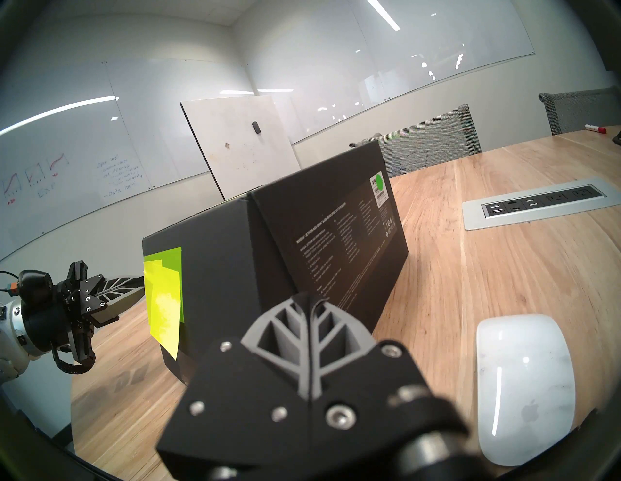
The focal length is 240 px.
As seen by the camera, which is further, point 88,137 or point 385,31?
point 385,31

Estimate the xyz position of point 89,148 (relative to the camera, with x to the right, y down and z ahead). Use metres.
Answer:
(-1.610, -0.633, 1.447)

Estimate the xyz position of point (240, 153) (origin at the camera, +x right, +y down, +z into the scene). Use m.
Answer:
(-0.661, -0.790, 2.266)

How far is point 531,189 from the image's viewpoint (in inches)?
12.86

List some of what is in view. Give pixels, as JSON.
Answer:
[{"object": "white mouse", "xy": [524, 386]}]

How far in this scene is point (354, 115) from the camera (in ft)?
8.234

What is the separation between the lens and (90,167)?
1458 mm

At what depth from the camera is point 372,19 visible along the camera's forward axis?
1980mm

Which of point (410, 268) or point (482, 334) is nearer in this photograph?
point (482, 334)

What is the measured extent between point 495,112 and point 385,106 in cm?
105.4

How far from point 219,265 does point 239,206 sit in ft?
0.138

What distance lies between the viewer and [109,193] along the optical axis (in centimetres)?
155.7

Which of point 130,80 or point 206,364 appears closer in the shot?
point 206,364

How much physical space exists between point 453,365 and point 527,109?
106.23 inches

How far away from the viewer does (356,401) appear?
52 mm

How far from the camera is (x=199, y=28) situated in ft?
7.589

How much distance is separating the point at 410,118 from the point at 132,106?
2.567 metres

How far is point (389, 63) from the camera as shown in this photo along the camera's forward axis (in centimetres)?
211.4
